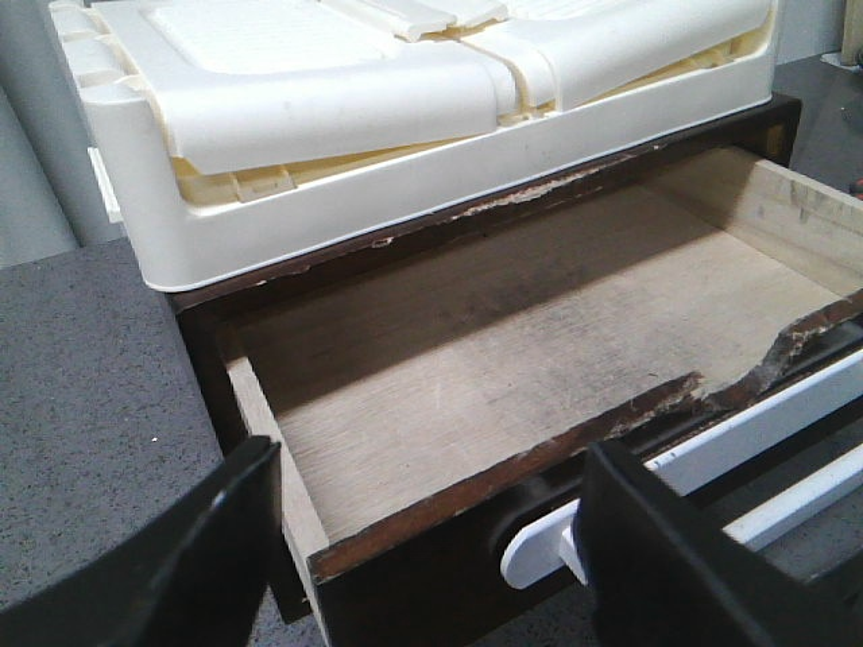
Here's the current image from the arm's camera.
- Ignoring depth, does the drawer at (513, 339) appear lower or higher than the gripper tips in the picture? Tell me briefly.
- In the picture, the drawer at (513, 339) appears higher than the gripper tips.
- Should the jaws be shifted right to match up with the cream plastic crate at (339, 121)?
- No.
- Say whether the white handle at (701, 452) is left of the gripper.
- No.
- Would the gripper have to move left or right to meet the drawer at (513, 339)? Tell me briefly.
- The drawer at (513, 339)? right.
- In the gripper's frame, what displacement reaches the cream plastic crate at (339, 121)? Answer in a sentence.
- Move 0.032 m to the left, 0.046 m up and 0.158 m forward.
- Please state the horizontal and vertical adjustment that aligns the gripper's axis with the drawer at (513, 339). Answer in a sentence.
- To center the drawer at (513, 339) on the tool axis, the gripper moves 0.045 m to the right and 0.069 m down.
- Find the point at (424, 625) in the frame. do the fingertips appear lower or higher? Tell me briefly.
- The fingertips are higher in the frame.
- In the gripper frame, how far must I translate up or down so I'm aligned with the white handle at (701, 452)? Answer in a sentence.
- For the arm to point straight at the white handle at (701, 452), its up/down shift in the end effector's frame is 0.055 m down.
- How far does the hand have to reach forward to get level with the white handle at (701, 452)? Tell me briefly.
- 0.092 m from the fingertips.
